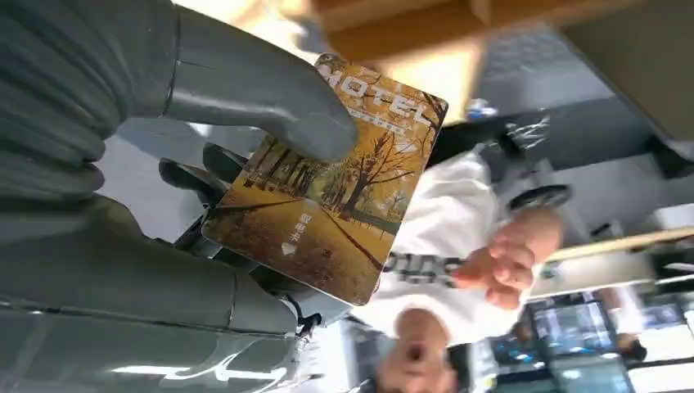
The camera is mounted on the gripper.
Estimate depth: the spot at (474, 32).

22.6 centimeters

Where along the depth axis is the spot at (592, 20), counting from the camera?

23.5 centimeters

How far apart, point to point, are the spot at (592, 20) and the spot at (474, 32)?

8.4 centimeters

